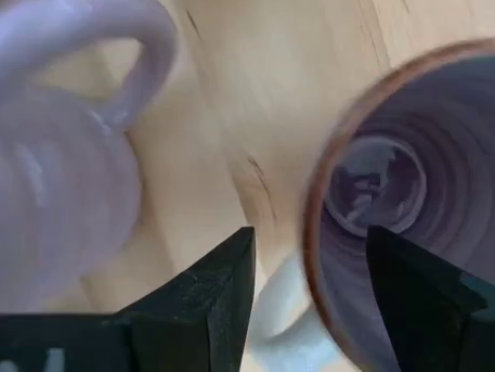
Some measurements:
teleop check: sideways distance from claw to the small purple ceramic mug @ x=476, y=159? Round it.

Right by 2 inches

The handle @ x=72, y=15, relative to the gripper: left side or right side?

Left

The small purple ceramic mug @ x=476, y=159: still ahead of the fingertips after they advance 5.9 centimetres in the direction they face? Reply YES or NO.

NO

